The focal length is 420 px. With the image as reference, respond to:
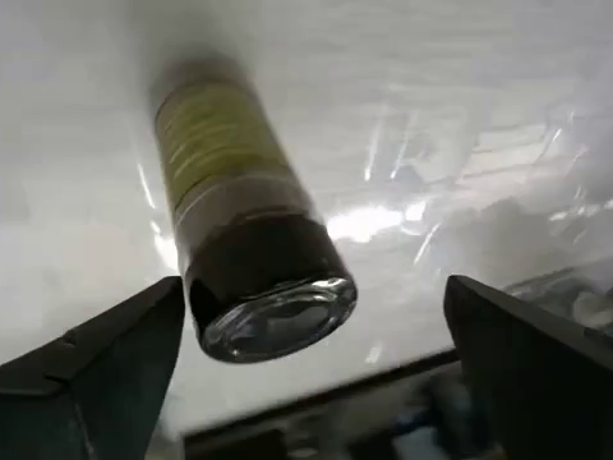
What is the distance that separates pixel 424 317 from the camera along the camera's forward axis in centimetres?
44.1

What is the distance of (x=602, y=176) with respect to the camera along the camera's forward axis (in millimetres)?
342

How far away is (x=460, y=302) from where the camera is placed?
0.10 m

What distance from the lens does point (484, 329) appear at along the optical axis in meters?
0.09

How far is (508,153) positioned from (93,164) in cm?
24.3

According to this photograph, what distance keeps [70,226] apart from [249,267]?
0.14m

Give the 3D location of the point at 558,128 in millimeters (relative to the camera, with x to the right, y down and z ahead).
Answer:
(159, -64, 271)

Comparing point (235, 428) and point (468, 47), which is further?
point (235, 428)

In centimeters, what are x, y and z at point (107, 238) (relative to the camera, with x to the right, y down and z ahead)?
(-10.2, 0.4, 20.8)

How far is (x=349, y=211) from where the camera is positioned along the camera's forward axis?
0.26 m

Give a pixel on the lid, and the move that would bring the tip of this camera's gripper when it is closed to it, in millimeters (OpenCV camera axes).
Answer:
(267,300), offset (-13, -2, -15)

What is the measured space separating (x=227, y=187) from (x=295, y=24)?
0.08m

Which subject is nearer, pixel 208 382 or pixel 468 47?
pixel 468 47

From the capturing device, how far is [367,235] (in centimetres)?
28.7

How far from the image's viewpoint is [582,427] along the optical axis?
0.222 ft

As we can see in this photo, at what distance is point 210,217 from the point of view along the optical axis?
0.11m

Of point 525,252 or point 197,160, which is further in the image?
point 525,252

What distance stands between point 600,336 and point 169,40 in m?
0.15
